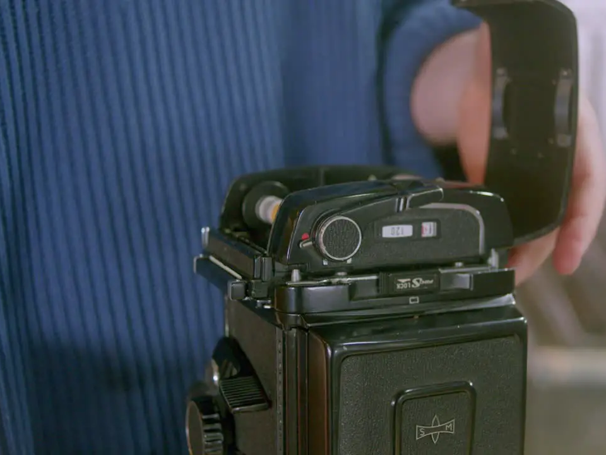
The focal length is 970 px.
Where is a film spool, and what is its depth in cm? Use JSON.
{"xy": [264, 204], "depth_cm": 38.6}
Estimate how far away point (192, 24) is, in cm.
43.8
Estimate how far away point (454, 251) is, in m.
0.347
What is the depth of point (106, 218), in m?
0.423
